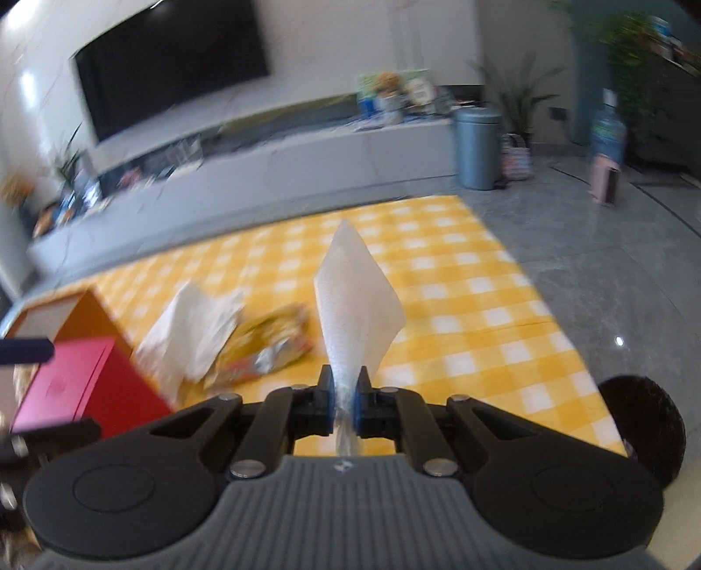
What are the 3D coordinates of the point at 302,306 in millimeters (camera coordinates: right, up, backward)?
(-51, -12, -383)

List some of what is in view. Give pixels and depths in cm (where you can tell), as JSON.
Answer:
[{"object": "orange-sided tray", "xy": [94, 316], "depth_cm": 32.3}, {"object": "shiny snack wrapper", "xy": [272, 347], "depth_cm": 32.5}, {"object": "white paper tissue", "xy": [357, 303]}, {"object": "red box", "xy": [75, 386], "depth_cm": 19.4}, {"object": "yellow checked tablecloth", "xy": [460, 307], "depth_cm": 35.7}]

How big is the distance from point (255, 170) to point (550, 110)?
1.956m

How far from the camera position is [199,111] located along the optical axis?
155.0 cm

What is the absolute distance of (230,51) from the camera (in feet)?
4.175

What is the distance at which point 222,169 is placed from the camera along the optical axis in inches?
61.69

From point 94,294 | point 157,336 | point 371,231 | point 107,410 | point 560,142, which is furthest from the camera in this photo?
point 560,142

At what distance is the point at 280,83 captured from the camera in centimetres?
151.2

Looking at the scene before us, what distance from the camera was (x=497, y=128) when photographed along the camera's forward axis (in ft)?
4.275

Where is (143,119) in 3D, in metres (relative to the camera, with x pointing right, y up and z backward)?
(-1.170, 1.017, -1.428)

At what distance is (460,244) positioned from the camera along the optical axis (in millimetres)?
448

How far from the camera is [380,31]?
4.418 feet

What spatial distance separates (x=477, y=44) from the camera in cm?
137.5

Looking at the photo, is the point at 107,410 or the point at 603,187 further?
the point at 603,187

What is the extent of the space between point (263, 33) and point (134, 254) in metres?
1.454

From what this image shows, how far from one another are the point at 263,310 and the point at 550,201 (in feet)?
5.023

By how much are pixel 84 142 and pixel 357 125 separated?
71.83 inches

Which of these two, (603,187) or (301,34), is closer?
(603,187)
